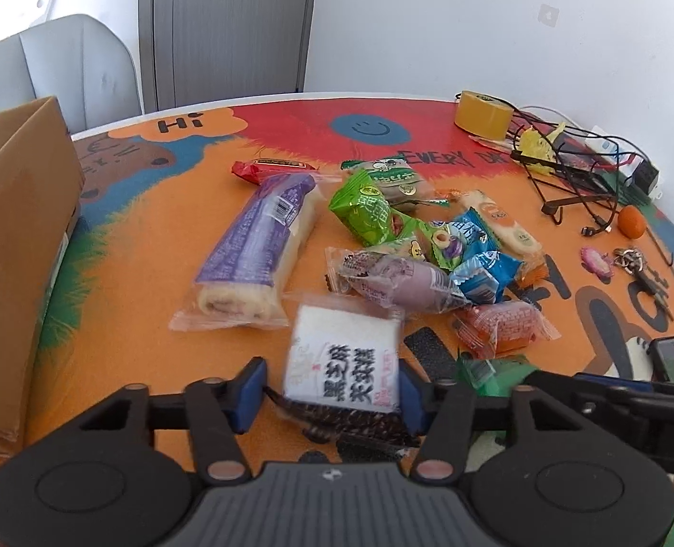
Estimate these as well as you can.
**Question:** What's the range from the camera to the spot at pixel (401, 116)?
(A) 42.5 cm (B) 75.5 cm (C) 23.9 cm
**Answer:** A

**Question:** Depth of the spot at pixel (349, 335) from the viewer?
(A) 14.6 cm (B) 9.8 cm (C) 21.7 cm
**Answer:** A

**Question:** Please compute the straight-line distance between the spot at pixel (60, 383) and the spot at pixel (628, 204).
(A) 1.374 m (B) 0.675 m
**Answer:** B

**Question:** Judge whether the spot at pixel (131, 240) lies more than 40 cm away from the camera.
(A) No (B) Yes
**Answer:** A

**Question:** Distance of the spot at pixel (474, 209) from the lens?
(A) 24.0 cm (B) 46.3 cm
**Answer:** A

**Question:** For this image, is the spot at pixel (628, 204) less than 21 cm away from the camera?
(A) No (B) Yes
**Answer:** A

